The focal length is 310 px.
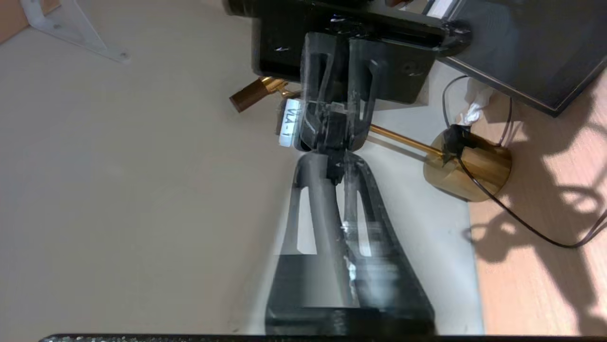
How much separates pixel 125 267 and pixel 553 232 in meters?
0.590

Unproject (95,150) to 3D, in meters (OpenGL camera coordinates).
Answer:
(-0.291, 0.036, -0.426)

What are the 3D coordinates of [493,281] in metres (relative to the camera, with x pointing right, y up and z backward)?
(0.324, -0.179, -0.518)

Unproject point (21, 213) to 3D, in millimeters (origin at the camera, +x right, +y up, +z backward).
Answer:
(-335, -43, -361)

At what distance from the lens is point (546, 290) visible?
0.427 metres

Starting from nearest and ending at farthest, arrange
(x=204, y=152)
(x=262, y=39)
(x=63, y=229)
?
(x=262, y=39), (x=63, y=229), (x=204, y=152)

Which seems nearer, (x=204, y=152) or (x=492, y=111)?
(x=204, y=152)

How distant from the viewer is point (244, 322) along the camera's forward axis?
384mm

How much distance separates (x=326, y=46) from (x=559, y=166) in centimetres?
51.0

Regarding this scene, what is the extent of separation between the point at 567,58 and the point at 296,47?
503mm

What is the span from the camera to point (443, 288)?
51.3 cm

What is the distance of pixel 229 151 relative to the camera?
49.9cm

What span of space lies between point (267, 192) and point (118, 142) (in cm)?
22.9

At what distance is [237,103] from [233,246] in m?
0.236

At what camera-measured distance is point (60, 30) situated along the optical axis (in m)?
0.486

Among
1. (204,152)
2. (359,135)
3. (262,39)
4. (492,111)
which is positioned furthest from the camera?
(492,111)

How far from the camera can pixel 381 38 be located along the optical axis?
0.514 feet

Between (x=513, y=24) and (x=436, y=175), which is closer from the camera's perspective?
(x=513, y=24)

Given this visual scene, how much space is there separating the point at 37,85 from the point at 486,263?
77.9 centimetres

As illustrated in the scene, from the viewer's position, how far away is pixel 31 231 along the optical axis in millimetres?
355

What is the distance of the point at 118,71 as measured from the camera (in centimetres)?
49.9

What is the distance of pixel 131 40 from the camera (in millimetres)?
539

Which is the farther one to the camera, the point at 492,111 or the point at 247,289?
the point at 492,111
